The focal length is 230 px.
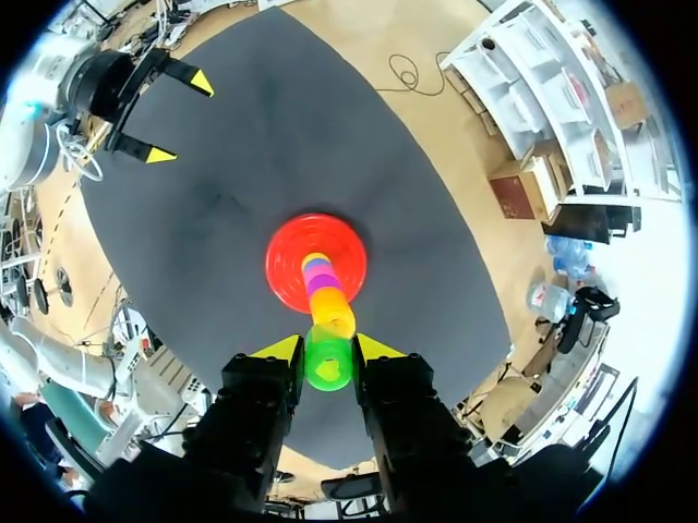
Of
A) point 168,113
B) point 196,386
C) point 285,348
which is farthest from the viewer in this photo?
point 196,386

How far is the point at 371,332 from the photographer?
1.405ft

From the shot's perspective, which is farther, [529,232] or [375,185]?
[529,232]

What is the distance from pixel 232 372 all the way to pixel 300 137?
37.8 centimetres

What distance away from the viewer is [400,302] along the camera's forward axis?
16.74 inches

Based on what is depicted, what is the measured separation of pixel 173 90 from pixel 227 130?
194mm

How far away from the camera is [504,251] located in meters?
1.31

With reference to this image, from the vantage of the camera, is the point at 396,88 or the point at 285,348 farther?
the point at 396,88

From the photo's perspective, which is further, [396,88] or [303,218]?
[396,88]

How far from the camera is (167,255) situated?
35.8 cm

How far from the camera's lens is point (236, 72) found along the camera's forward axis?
31.6cm

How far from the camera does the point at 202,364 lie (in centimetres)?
40.0

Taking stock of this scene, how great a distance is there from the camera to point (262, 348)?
0.41 metres

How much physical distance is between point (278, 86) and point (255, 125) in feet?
0.30

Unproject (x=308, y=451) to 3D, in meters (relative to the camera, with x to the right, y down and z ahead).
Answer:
(-0.080, 0.567, 0.478)

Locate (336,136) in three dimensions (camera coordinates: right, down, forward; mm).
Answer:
(1, -205, 365)

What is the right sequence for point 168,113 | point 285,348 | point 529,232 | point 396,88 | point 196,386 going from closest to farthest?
1. point 285,348
2. point 168,113
3. point 196,386
4. point 396,88
5. point 529,232

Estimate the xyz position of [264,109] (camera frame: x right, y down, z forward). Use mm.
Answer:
(-129, -261, 341)

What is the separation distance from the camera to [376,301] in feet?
1.37

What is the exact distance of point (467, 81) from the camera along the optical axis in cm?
96.6

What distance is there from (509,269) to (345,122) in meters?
1.64

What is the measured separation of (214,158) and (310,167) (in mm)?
176

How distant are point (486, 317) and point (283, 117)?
2.032 feet
